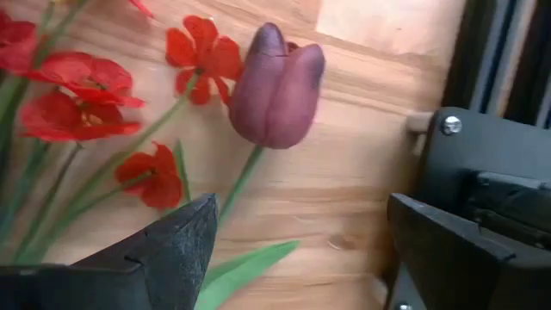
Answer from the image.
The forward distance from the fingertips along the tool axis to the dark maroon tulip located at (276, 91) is 0.019 m.
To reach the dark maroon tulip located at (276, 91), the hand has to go left.
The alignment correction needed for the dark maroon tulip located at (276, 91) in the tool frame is 0.012 m to the left and 0.040 m up.
